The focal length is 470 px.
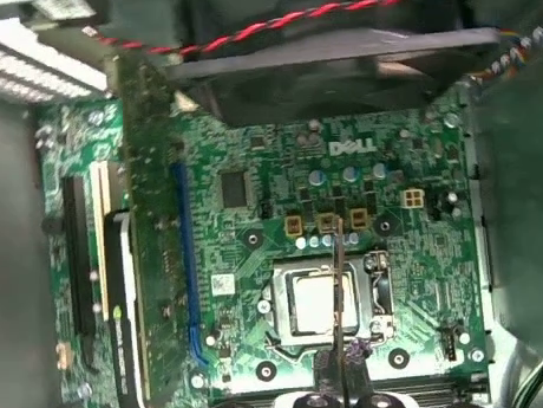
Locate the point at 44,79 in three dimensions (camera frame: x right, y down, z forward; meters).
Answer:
(-0.109, -0.060, 0.230)

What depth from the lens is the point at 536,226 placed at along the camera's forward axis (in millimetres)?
195

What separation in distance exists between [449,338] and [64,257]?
0.736 ft

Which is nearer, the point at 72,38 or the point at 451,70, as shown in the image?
the point at 451,70

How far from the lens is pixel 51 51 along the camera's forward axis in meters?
0.190

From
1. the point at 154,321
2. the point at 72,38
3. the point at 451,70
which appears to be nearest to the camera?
the point at 451,70

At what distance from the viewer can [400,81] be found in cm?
17.8

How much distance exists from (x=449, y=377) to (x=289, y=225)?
4.87 inches

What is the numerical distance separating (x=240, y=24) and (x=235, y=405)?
3.83 inches

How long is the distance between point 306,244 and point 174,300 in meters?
0.077

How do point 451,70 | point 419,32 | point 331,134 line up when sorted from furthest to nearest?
1. point 331,134
2. point 451,70
3. point 419,32

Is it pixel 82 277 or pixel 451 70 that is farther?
pixel 82 277

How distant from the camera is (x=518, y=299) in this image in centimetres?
22.4

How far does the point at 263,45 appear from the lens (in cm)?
12.3

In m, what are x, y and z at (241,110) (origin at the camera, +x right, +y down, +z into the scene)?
(-0.012, -0.039, 0.195)

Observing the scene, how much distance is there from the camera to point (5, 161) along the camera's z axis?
0.845 ft

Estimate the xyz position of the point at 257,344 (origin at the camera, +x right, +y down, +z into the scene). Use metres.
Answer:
(-0.007, 0.080, 0.270)

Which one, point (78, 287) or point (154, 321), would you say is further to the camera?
point (78, 287)

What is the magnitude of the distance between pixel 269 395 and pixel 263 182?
121mm

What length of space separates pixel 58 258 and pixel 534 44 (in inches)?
10.56

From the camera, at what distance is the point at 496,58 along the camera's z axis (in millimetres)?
212

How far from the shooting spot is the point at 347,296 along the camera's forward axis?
0.258m

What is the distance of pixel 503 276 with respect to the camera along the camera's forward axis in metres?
0.243
